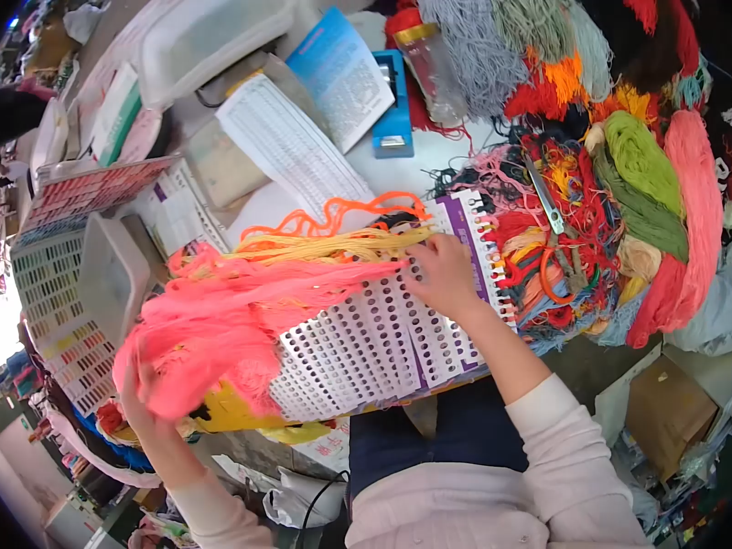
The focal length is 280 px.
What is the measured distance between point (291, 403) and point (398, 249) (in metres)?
0.373

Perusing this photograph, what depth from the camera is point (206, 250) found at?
0.452 meters

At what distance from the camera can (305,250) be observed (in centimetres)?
43.4

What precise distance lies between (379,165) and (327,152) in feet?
0.256

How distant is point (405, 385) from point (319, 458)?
138.4 cm

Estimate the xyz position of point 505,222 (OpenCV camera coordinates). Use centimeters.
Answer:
(19.3, -7.1, 35.3)

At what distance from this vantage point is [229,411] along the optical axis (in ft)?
1.969

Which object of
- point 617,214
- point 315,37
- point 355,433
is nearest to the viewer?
point 617,214

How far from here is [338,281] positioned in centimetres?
40.4

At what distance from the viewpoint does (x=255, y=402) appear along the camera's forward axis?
53.0cm

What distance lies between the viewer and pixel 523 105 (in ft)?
0.981

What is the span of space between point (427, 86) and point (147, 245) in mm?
612

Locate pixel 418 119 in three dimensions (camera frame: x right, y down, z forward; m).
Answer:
(0.077, -0.227, 0.365)

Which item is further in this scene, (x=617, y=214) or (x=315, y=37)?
(x=315, y=37)

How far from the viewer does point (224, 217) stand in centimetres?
43.2

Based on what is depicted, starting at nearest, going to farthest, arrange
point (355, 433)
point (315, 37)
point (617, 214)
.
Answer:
point (617, 214)
point (315, 37)
point (355, 433)

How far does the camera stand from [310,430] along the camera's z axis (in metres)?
1.057

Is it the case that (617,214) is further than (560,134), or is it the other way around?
(560,134)

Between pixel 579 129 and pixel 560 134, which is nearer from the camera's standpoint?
pixel 579 129

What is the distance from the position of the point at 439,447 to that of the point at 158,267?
0.647m

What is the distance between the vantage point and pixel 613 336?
1.211 feet

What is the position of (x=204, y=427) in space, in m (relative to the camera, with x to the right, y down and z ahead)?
(-0.479, 0.457, 0.644)

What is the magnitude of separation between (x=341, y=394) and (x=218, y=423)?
448mm
